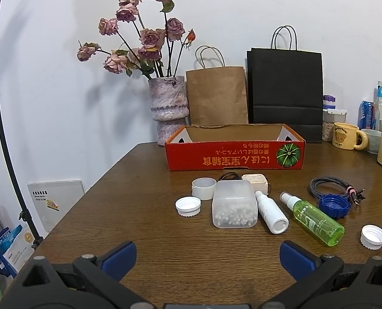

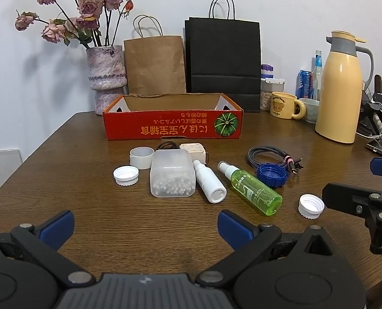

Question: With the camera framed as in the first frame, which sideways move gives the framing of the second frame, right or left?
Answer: right

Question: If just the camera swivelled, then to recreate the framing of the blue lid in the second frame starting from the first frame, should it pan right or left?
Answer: right

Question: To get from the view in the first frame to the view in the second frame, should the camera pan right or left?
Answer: right

